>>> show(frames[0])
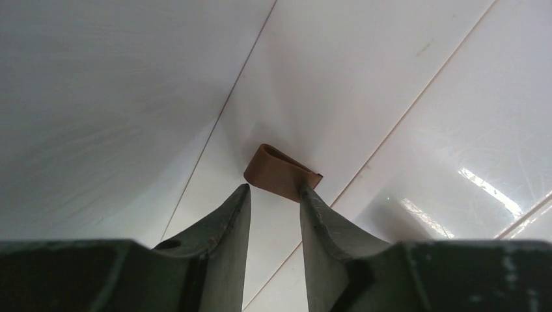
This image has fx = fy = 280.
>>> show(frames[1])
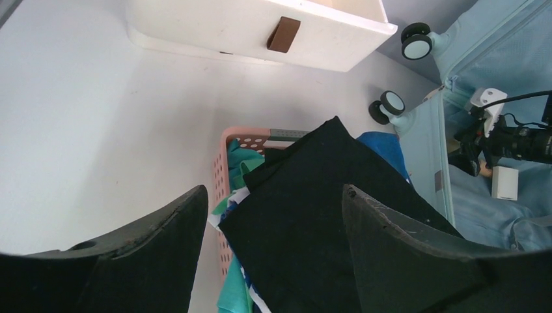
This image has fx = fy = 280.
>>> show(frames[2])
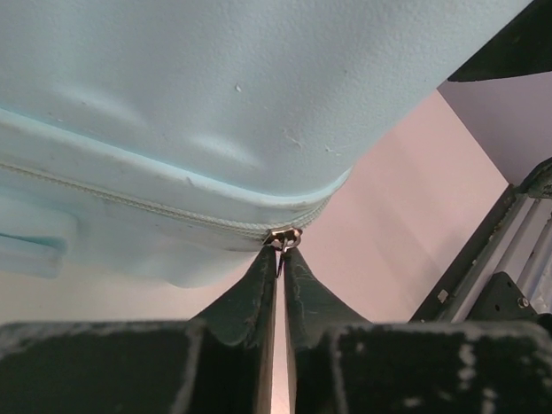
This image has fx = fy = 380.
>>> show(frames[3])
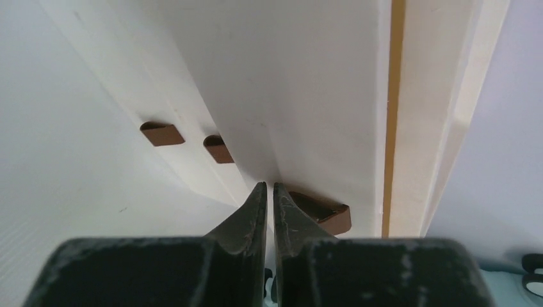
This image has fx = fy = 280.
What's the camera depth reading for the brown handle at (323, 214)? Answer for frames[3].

5.6 inches

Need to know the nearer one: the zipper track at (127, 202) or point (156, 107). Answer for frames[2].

point (156, 107)

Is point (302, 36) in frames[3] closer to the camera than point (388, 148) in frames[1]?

yes

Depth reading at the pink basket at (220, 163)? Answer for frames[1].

13.2 inches

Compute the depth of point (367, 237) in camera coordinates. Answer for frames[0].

3.2 inches

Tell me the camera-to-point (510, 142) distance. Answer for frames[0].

4.9 inches

